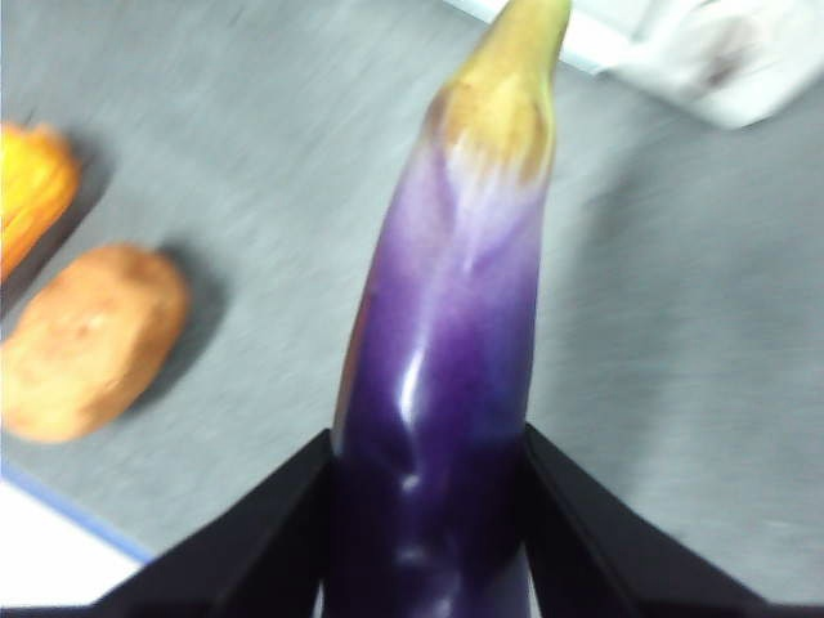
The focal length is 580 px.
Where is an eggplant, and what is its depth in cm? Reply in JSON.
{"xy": [428, 431], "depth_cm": 8.7}
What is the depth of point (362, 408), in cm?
9.1
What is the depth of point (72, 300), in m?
0.241
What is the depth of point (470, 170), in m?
0.092
